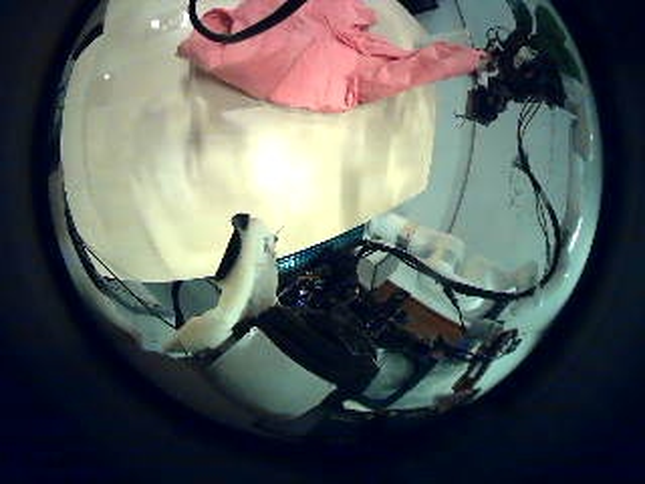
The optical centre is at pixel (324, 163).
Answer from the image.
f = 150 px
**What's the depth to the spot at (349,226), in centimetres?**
39.2

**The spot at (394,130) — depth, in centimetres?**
41.4

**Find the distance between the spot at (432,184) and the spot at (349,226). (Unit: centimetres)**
98.5

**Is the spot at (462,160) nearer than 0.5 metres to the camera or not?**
no

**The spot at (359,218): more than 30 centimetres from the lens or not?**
yes

